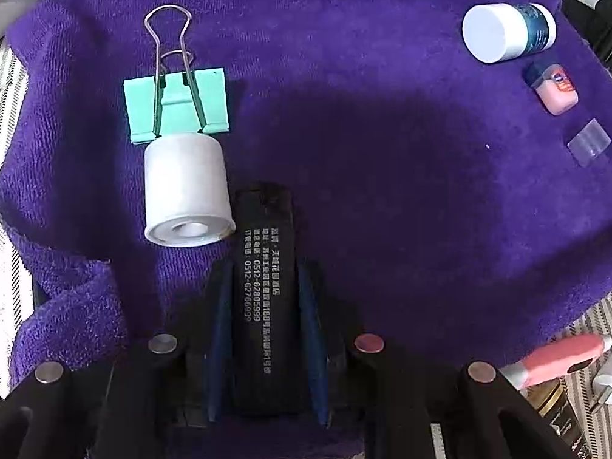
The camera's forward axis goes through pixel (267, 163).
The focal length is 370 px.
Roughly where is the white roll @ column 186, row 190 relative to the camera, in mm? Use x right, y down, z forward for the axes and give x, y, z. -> -24, 4, 113
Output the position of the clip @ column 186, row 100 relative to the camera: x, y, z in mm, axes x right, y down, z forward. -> -31, -31, 146
